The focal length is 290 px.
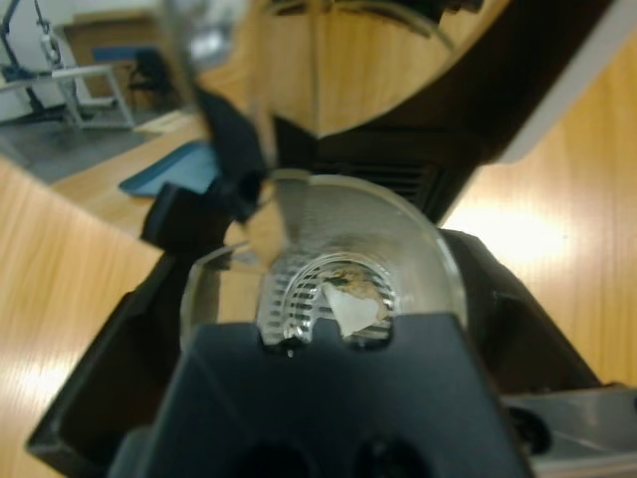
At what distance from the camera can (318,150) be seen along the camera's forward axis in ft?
0.220

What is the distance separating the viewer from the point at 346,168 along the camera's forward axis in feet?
0.251

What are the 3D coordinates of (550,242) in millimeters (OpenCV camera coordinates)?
(130, -9, 170)

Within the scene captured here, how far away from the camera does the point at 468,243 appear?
0.322 feet

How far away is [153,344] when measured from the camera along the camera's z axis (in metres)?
0.081

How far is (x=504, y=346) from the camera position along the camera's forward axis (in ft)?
0.273

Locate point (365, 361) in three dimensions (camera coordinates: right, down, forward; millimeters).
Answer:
(7, 17, 50)

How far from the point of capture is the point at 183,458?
40 millimetres

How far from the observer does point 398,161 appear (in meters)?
0.071

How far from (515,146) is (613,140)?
184 mm

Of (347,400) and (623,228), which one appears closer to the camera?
(347,400)

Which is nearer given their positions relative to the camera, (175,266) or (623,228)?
(175,266)

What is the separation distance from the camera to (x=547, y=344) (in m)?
0.070

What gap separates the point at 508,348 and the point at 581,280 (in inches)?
4.84

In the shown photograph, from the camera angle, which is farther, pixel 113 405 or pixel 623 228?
pixel 623 228

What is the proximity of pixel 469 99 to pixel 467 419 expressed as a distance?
0.051 metres

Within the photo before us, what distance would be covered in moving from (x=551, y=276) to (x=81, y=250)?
317 millimetres
